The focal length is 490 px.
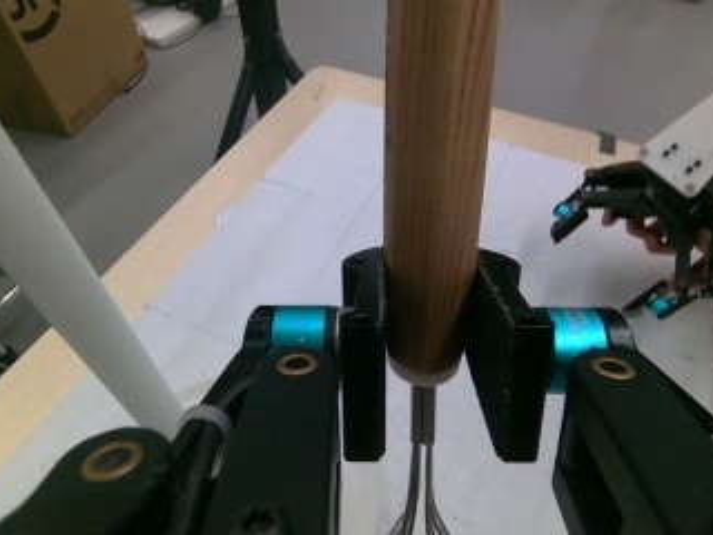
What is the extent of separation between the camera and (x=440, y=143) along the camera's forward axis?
82mm

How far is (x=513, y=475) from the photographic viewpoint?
1.194ft

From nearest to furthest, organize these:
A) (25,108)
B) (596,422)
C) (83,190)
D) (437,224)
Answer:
1. (596,422)
2. (437,224)
3. (83,190)
4. (25,108)

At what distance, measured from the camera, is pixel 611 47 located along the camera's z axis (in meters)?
2.090

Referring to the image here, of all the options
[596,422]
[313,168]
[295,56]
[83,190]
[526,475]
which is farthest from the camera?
[295,56]

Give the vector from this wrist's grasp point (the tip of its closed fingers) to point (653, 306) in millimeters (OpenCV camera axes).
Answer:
(224, 24, 262)

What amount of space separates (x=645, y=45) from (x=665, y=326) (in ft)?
7.282

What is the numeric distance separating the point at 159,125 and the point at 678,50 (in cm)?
222.6

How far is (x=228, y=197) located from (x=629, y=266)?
45.7 centimetres

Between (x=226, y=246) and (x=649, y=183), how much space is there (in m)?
0.405

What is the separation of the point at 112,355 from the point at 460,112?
15.1 centimetres

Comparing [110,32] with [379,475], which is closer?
[379,475]

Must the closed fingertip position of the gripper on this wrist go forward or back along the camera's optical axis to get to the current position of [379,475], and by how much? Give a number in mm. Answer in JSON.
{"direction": "forward", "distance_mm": 252}

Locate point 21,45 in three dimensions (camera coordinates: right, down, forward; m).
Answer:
(-0.972, -0.645, 1.448)

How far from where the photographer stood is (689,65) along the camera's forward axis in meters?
2.004

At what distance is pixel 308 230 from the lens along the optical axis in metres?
0.531

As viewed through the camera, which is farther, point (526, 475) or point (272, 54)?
point (272, 54)

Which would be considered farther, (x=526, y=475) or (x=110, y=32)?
(x=110, y=32)

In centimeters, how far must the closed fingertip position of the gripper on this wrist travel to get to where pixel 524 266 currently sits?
41.6

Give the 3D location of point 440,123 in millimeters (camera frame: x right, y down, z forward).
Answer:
(14, -24, 81)

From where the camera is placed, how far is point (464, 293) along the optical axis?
0.312 feet

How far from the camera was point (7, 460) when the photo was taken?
1.238 ft

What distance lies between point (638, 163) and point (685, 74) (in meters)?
2.059

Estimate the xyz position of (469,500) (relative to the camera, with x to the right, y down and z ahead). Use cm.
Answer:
(8.4, 17.3, 35.4)

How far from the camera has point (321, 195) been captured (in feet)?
1.855

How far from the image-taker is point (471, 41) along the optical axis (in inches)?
3.00

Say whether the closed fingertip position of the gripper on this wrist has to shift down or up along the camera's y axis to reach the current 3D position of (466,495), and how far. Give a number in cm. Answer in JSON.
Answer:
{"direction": "down", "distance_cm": 16.3}
